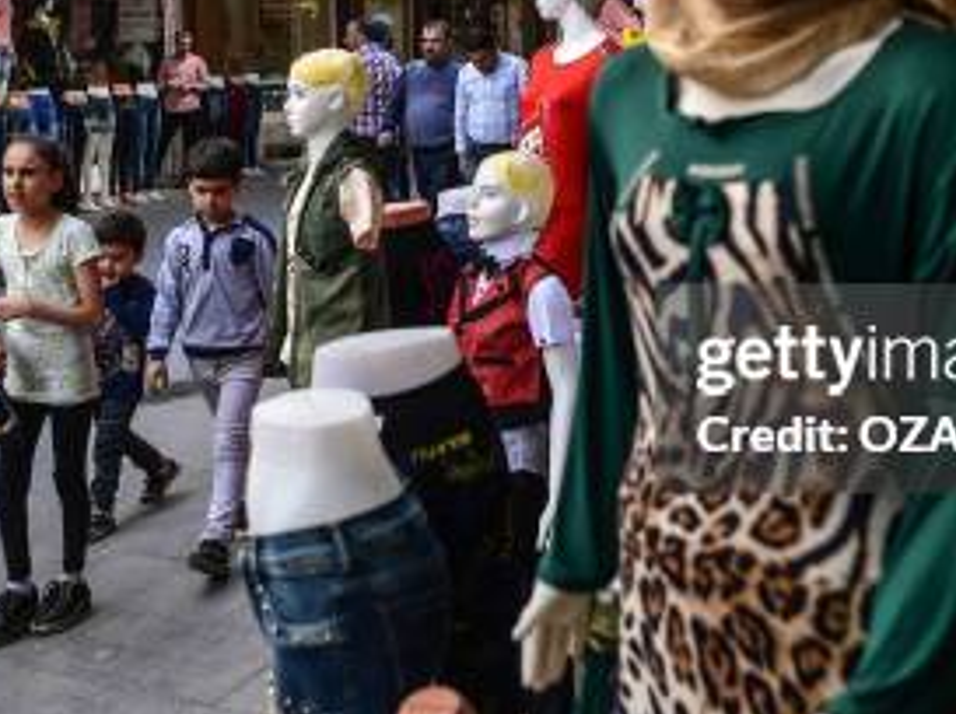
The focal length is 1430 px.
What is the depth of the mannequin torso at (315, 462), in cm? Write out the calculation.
Edge pixels: (245, 482), (404, 482)
Physical span ≈ 25.8 cm
Span in pixels = 404 − 245 = 159 px
Distance = focal length × physical span / span in pixels = 1430 × 25.8 / 159 = 232.0 cm
